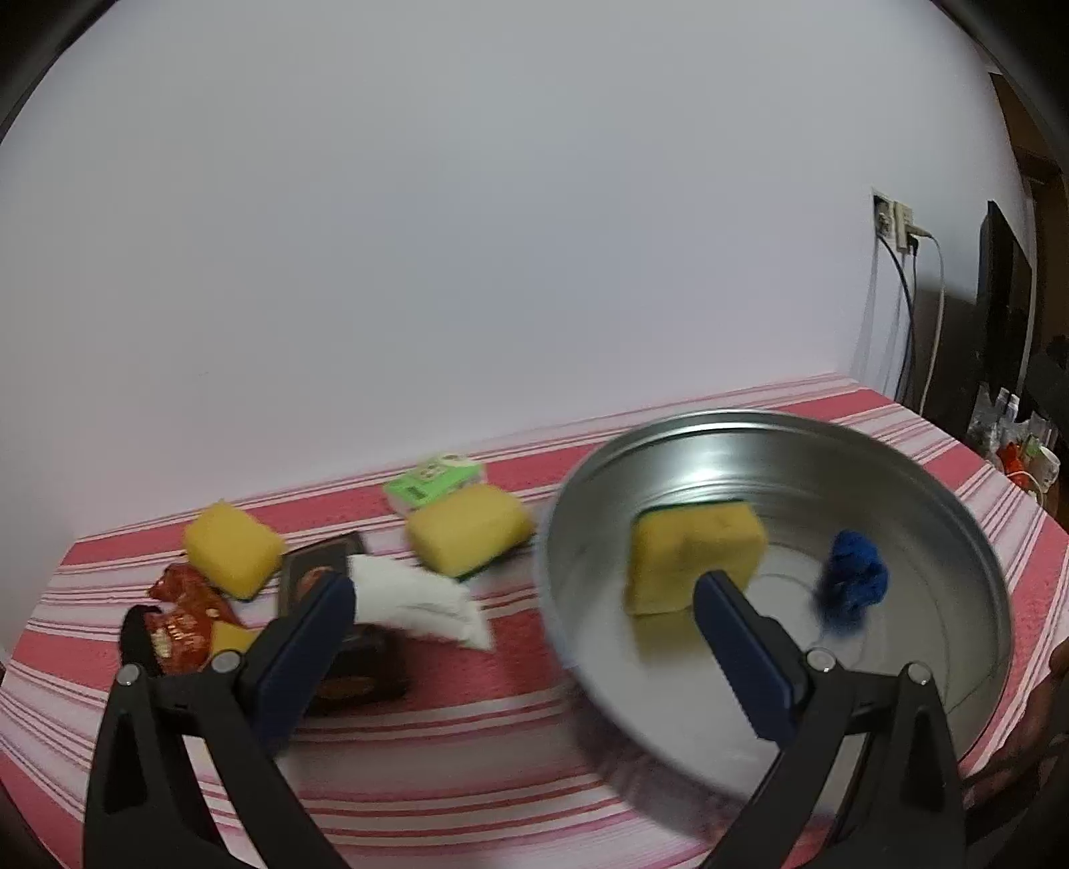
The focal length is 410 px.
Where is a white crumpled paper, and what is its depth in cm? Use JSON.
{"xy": [420, 601], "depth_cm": 18.1}
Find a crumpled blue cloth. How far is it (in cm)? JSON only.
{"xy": [852, 578], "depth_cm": 16.9}
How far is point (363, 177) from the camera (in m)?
0.230
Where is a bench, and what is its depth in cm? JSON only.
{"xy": [467, 748], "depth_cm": 14.6}
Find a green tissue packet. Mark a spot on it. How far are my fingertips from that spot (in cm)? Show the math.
Where the fingertips would meet: at (529, 564), depth ≈ 13.1 cm
Green tissue packet: at (435, 482), depth ≈ 29.3 cm
Ahead = object depth - fingertip depth = 29.3 - 13.1 = 16.2 cm
Right of the fingertips ≈ -6.9 cm
Down from the fingertips ≈ -1.7 cm
Distance = √(ahead² + right² + down²) = √(16.2² + (-6.9)² + (-1.7)²) = 17.7 cm
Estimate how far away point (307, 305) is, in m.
0.269
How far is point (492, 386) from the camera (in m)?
0.347
